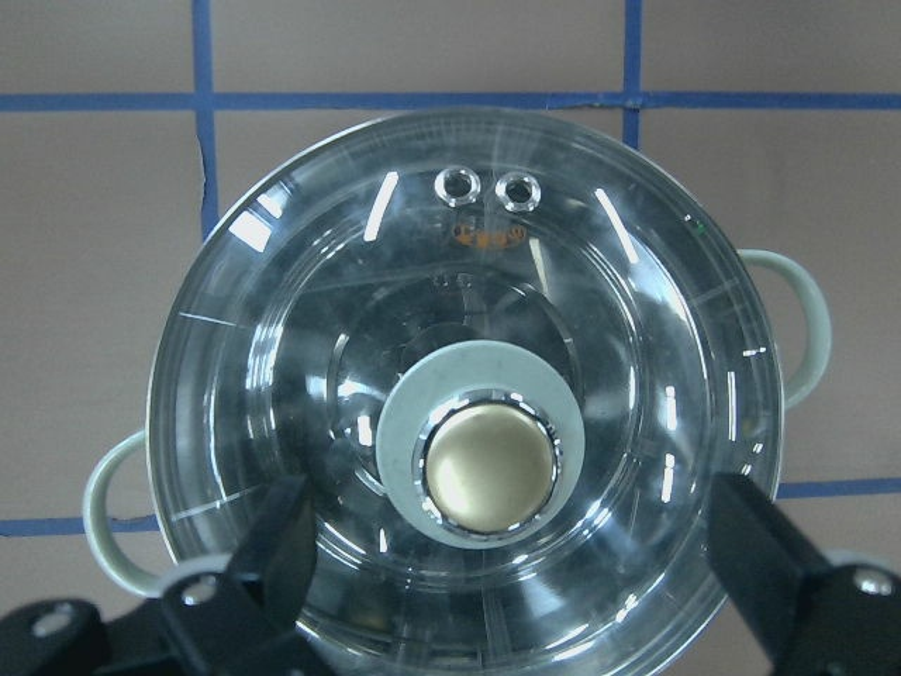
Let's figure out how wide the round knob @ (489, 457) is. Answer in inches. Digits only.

1.4

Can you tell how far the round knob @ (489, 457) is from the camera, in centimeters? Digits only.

18.8

